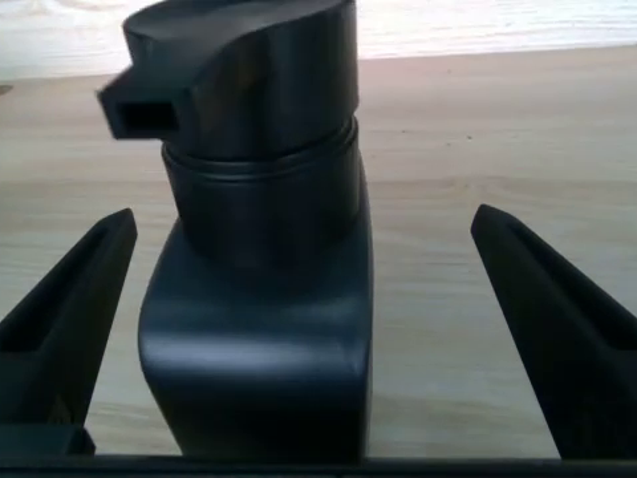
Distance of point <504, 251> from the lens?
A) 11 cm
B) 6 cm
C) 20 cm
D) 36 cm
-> A
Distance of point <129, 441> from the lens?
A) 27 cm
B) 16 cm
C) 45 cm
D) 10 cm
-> B
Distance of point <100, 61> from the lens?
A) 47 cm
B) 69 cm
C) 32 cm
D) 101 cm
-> A
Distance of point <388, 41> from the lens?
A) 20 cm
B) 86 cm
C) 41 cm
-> C
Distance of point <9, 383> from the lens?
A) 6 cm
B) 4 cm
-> A
